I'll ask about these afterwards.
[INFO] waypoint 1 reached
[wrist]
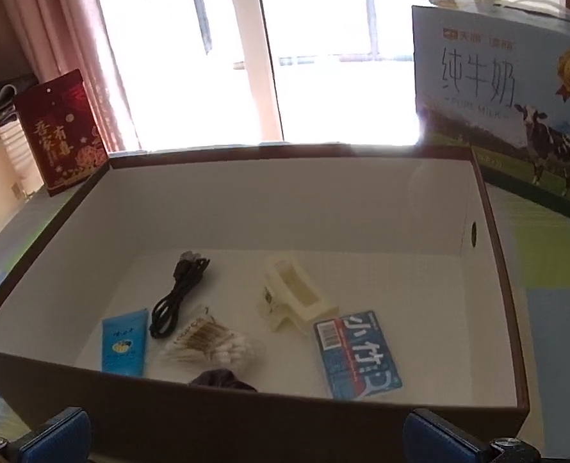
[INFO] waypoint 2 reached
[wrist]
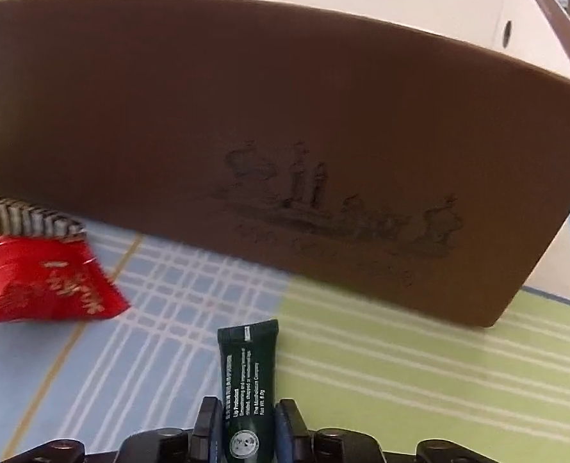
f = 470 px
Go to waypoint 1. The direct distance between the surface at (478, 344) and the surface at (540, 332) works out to 8 cm.
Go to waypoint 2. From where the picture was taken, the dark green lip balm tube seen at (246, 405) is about 13 cm away.
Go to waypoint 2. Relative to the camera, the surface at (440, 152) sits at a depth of 14 cm.
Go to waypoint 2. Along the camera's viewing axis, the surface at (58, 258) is 18 cm out.
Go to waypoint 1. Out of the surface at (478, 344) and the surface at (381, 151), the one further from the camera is the surface at (381, 151).
